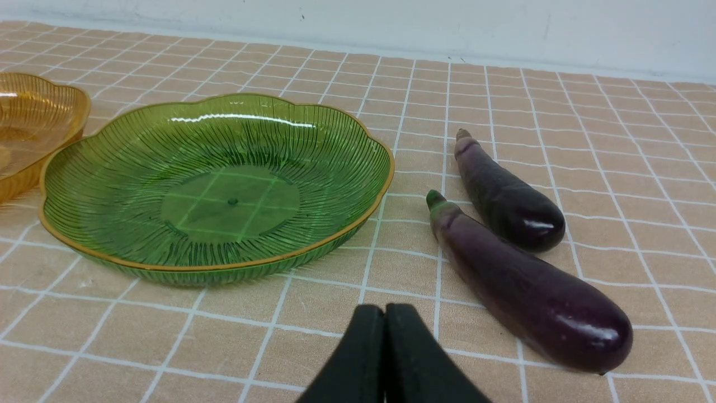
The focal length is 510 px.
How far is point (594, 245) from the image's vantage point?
0.391 metres

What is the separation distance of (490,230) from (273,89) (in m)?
0.352

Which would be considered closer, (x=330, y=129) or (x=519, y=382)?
(x=519, y=382)

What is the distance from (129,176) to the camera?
1.376 ft

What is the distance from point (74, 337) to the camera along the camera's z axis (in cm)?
29.3

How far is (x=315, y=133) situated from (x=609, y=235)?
0.261m

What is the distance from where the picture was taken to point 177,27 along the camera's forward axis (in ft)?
2.563

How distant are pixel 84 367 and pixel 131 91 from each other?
1.306ft

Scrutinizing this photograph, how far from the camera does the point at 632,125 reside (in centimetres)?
57.5

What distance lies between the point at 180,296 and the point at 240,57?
466 millimetres

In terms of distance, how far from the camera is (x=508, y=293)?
0.299 m

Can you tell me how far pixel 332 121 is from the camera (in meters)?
0.456

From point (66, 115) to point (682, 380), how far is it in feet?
1.697

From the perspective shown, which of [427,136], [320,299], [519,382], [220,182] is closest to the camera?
[519,382]

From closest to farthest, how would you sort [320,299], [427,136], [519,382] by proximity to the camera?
[519,382]
[320,299]
[427,136]

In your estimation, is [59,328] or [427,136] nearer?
[59,328]

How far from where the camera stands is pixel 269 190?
42.5cm

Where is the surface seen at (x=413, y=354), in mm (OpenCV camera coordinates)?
(8, 26, 90)

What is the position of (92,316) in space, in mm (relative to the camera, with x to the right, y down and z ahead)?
(-165, 63, 305)

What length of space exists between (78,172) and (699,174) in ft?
1.803

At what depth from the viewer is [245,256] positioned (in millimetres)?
355

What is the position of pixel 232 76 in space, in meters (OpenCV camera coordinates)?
(-0.172, -0.169, 0.641)

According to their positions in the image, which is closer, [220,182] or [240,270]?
[240,270]
